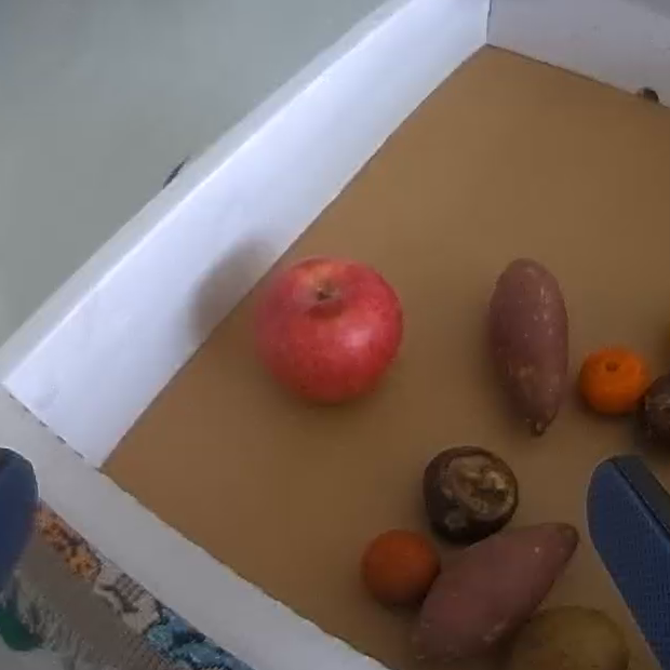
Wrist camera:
### Looking at the red apple, how wide is it?
[A] 0.14m
[B] 0.07m
B

### Could you check which is nearer to the camera, the round brownish-green fruit near 565,665 or the red apple?
[A] the red apple
[B] the round brownish-green fruit
B

### Distance between the round brownish-green fruit near 565,665 and the red apple near 325,313 please
[A] 0.17m
[B] 0.05m
[C] 0.10m
A

